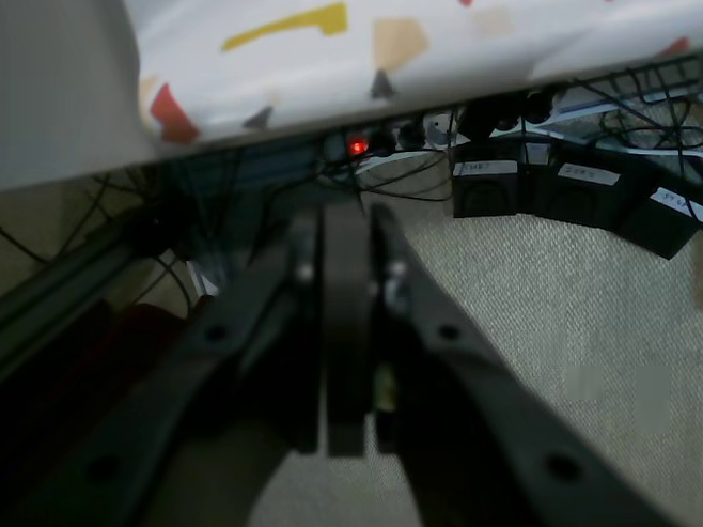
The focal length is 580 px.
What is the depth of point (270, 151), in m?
0.848
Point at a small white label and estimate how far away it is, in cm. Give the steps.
Location: (572, 171)
Endpoints: (560, 168), (617, 179)
Apparent size = sqrt((617 - 560)^2 + (179 - 168)^2) = 58 px
Actual size: about 7.9 cm
Depth = focal length * actual size / apparent size = 580 * 7.9 / 58 = 79.0 cm
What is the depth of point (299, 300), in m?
0.098
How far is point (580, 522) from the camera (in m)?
0.055
